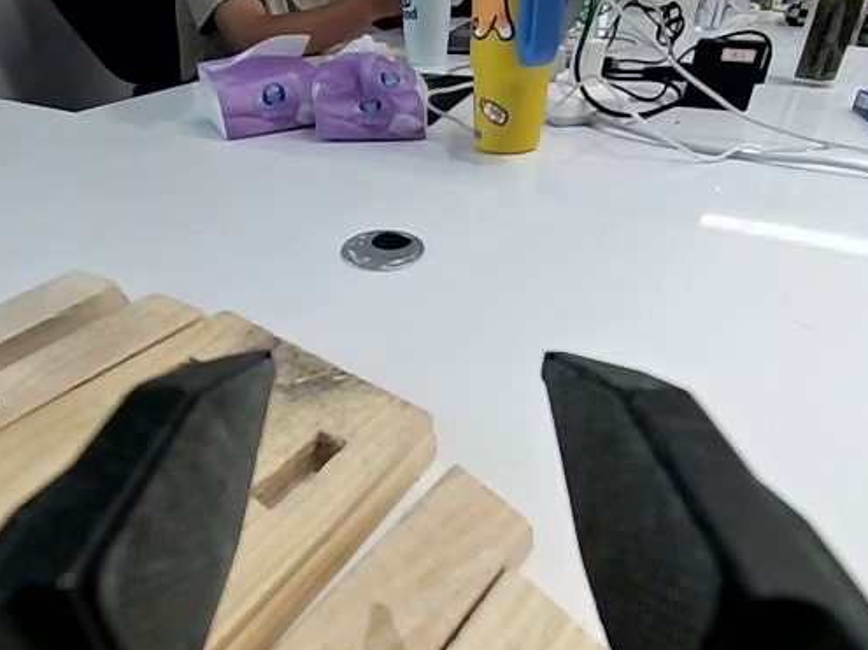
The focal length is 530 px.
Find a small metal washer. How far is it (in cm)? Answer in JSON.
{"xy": [376, 249], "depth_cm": 36.8}
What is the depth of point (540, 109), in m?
0.520
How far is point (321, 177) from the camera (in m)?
0.498
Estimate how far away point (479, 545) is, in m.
0.167
